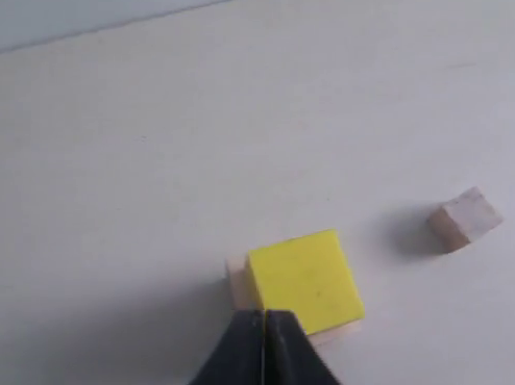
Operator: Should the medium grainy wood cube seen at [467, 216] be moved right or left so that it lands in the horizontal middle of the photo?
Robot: left
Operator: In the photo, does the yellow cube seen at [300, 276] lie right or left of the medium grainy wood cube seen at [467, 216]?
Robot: left
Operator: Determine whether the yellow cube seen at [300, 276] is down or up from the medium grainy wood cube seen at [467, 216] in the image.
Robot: down
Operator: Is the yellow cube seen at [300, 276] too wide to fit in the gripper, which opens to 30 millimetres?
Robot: yes
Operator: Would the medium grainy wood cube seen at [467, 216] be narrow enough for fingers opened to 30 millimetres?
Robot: no
